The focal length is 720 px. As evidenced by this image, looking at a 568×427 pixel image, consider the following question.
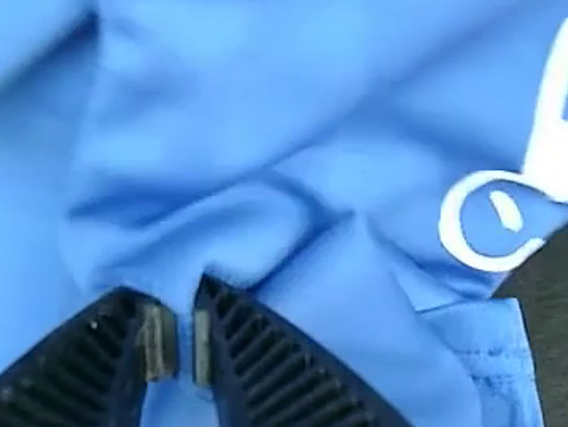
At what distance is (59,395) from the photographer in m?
0.10

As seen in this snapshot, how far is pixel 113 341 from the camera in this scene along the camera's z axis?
0.11 m

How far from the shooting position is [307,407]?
0.323 ft

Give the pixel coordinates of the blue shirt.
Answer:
(280,99)

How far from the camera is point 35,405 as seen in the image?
0.311 feet
